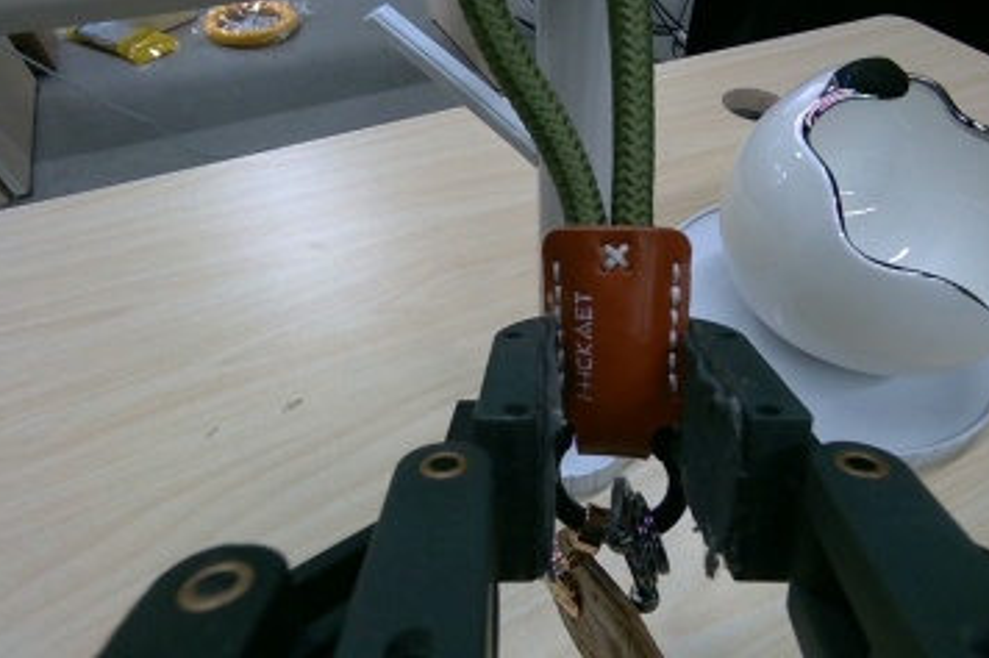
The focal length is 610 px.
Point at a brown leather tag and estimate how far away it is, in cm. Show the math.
Pixel: (612, 337)
Edges: (616, 226), (616, 453)
Apparent size = 453 - 226 = 227 px
Actual size ≈ 4.0 cm
Distance from the camera = focal length · actual size / apparent size = 610 · 4.0 / 227 = 10.7 cm
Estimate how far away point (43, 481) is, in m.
0.225
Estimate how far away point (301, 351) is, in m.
0.274
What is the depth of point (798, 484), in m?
0.076
